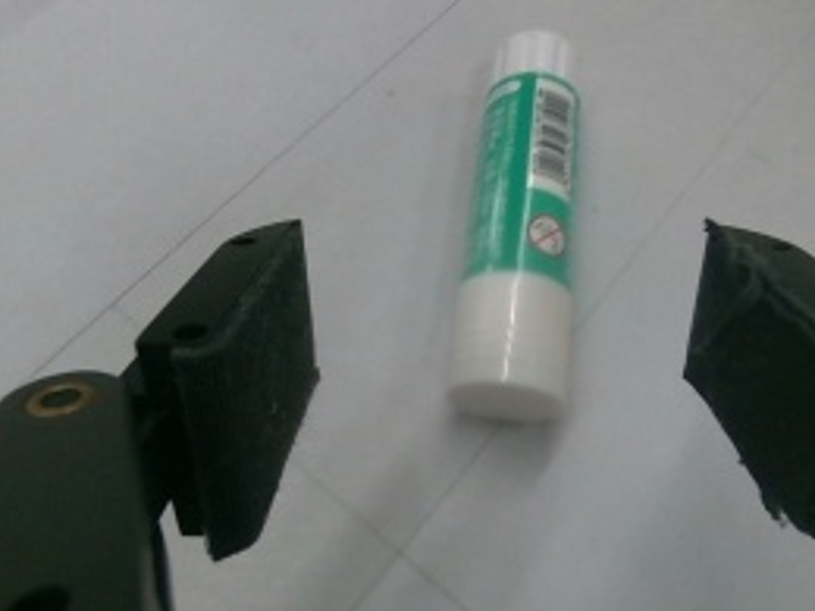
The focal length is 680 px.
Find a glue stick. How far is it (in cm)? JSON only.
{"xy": [515, 227], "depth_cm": 14.9}
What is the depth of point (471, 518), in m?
0.149
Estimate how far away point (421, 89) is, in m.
0.195
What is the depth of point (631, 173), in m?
0.185
